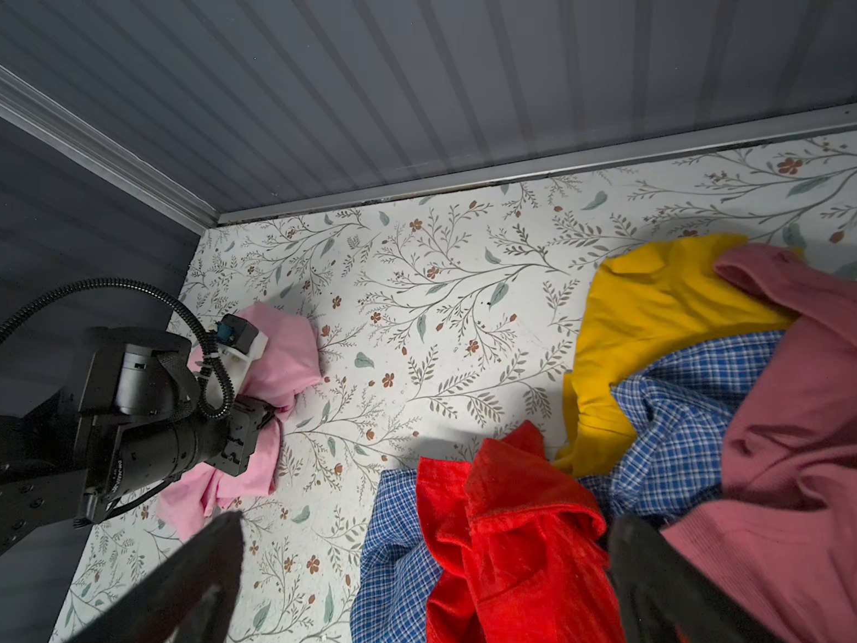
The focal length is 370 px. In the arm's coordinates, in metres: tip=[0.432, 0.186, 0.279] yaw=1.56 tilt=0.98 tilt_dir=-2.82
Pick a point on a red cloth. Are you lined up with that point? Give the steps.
Red cloth: pixel (521, 601)
Where the gripper would land if lowered vertically: (533, 517)
Gap right in the picture ≈ -0.015 m
Gap up in the picture ≈ -0.040 m
Picture right, in the arm's axes = (cos(yaw), sin(yaw)) = (cos(1.56), sin(1.56)) = (0.011, 1.000)
Picture up, in the arm's axes = (-sin(yaw), cos(yaw)) = (-1.000, 0.011)
Move = gap right · picture right + gap up · picture up = -0.015 · (0.011, 1.000) + (-0.040) · (-1.000, 0.011) = (0.040, -0.015) m
Target = tip + move = (0.432, 0.186) + (0.040, -0.015) = (0.472, 0.171) m
Distance to move = √(0.040² + (-0.015)²) = 0.043 m
Lined up (within 0.02 m)? 0.043 ≥ 0.02, so no
